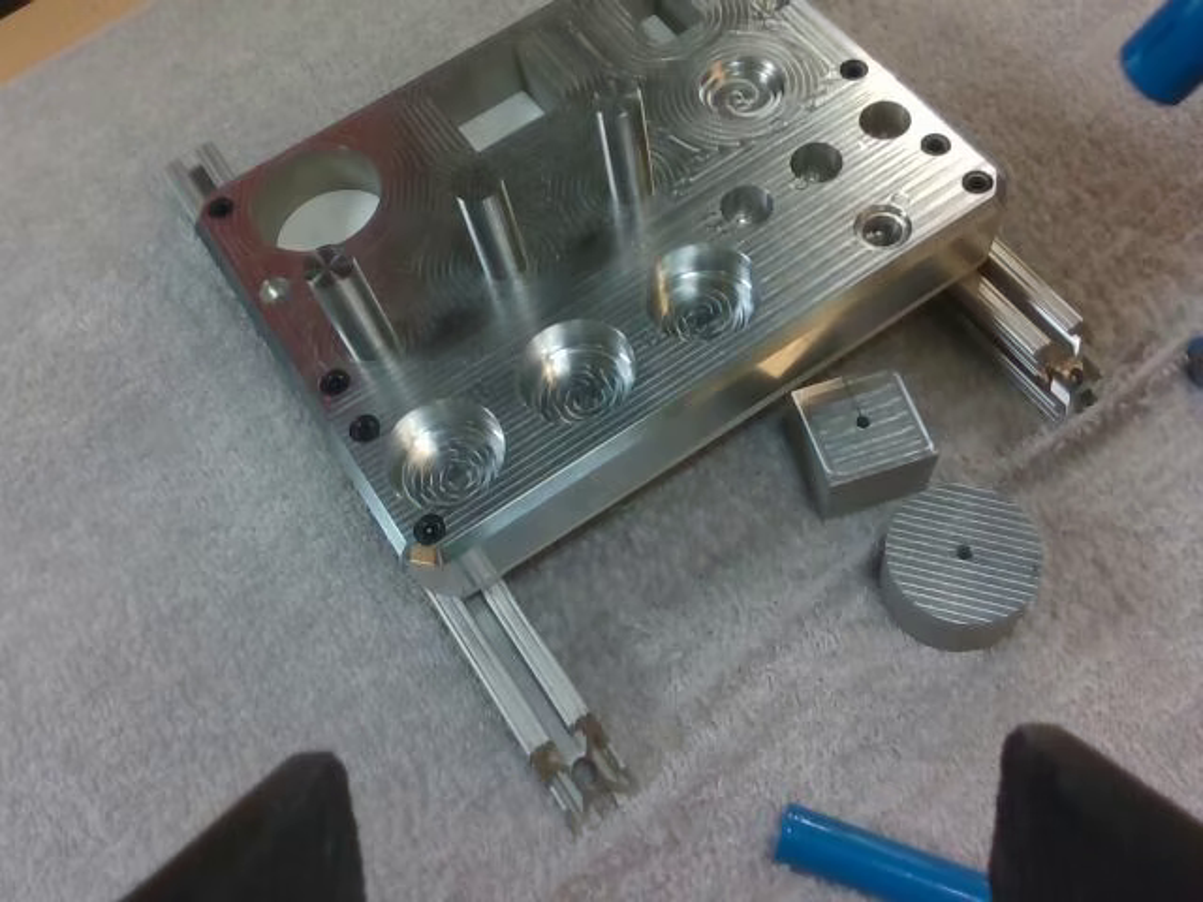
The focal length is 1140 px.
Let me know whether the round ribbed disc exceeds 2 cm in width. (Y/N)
Y

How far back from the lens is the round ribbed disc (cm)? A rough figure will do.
37 cm

